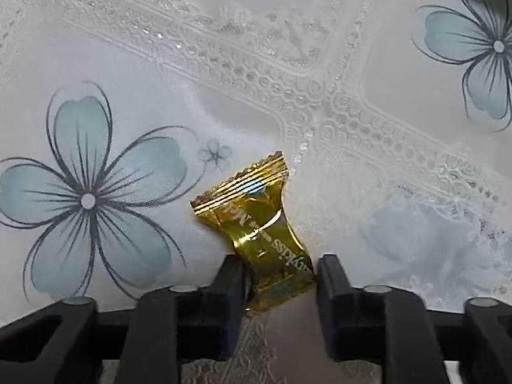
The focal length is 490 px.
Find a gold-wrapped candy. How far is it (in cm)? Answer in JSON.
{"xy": [246, 210], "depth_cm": 16.4}
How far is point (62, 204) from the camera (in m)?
0.17
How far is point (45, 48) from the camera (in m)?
0.17
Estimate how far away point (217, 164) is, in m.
0.17
